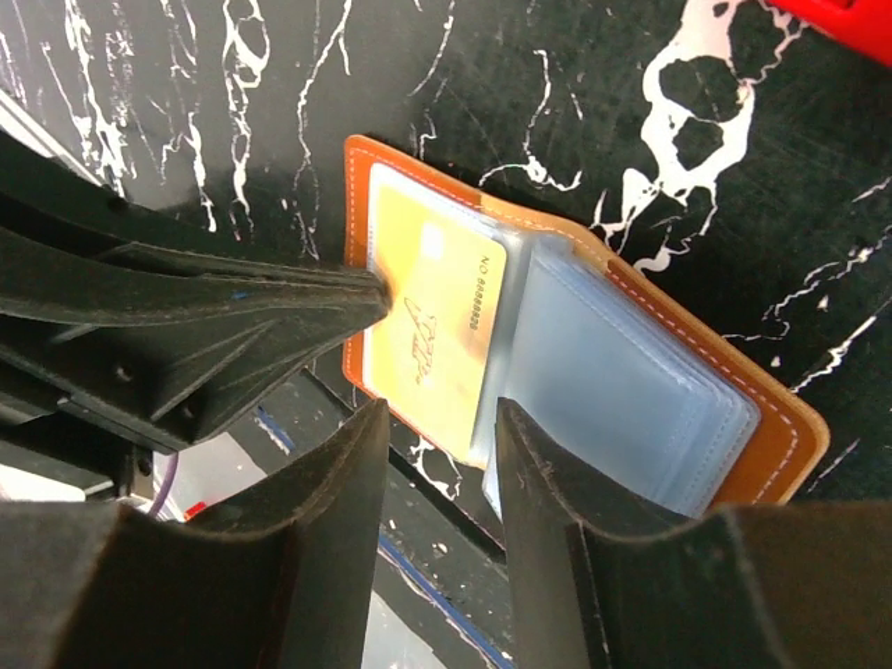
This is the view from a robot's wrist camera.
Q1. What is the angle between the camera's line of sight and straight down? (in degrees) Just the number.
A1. 50

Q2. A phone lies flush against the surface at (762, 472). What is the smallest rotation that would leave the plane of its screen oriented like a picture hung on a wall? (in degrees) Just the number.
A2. 82

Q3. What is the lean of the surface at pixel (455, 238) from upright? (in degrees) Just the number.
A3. 84

